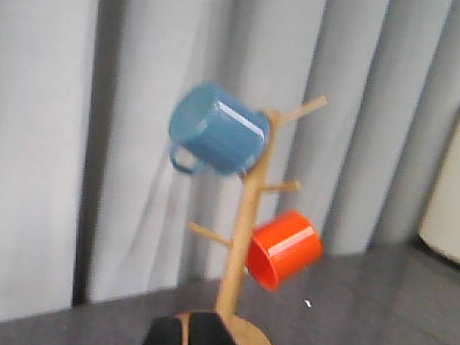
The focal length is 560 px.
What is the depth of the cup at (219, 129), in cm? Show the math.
Real span ~ 9.1 cm
Endpoints: (169, 127), (268, 131)
Apparent span = sqrt((268 - 169)**2 + (131 - 127)**2) = 99 px
Distance from the camera = focal length * real span / apparent span = 560 * 9.1 / 99 = 51.5 cm
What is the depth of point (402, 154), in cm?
94.0
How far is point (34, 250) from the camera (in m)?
0.619
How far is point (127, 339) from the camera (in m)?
0.635
